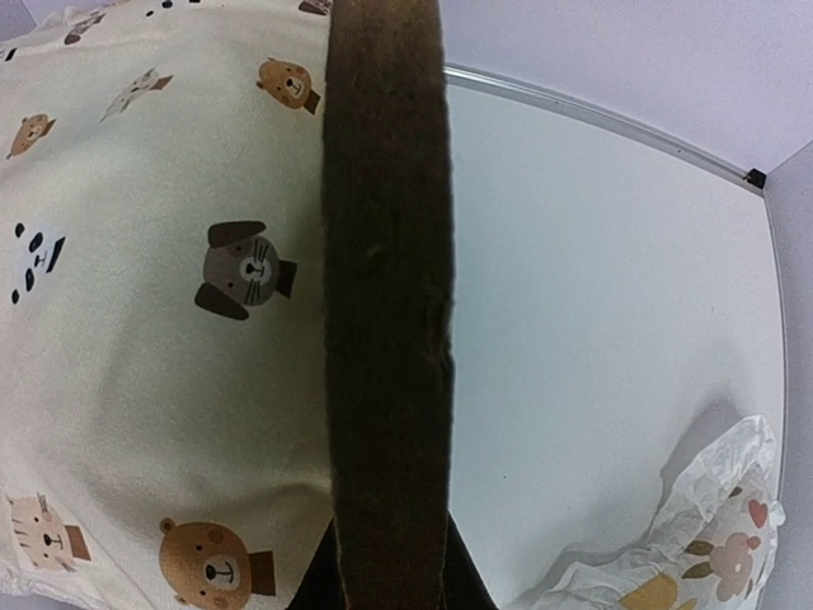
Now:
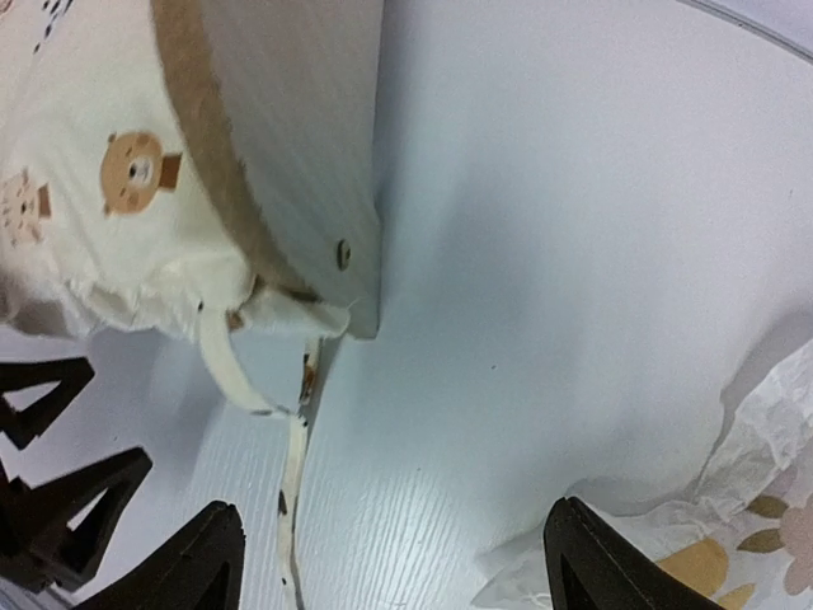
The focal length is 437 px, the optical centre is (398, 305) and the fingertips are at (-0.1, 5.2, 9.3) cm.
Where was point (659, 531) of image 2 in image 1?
[627, 572]
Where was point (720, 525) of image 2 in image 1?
[669, 563]
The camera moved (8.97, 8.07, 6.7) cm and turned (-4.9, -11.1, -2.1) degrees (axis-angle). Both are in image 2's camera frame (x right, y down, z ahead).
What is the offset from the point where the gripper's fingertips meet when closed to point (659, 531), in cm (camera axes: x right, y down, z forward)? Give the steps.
In image 1: (627, 572)
Lens distortion: too large to triangulate
Depth: about 19.0 cm
Right of the camera: about 14.5 cm
Down from the camera: about 12.5 cm
From the fingertips = (right, down, depth) - fingertips = (14.5, 12.5, 19.0) - (-0.1, 5.2, 9.3) = (14.6, 7.3, 9.7) cm
Between the fingers? no
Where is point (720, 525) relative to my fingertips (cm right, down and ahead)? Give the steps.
In image 1: (669, 563)
Lens distortion: too large to triangulate
Depth: about 17.6 cm
Right of the camera: about 18.0 cm
Down from the camera: about 12.3 cm
From the fingertips = (right, down, depth) - fingertips = (18.0, 12.3, 17.6) - (-0.1, 5.2, 9.3) = (18.1, 7.1, 8.3) cm
Between the fingers? no
